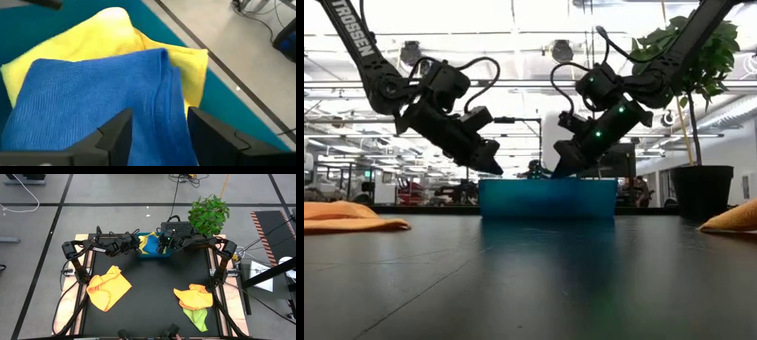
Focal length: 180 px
What is the distance between the camera and the pale yellow towel at [93, 35]?
Options: 184 mm | 329 mm
184 mm
The spot at [252, 51]: more than 1000 mm from the lens or not?
Options: Yes | No
Yes
Compare the spot at [249, 39] with the folded blue microfiber towel at [88, 104]: which one is closer to the camera?
Options: the spot at [249, 39] | the folded blue microfiber towel at [88, 104]
the folded blue microfiber towel at [88, 104]
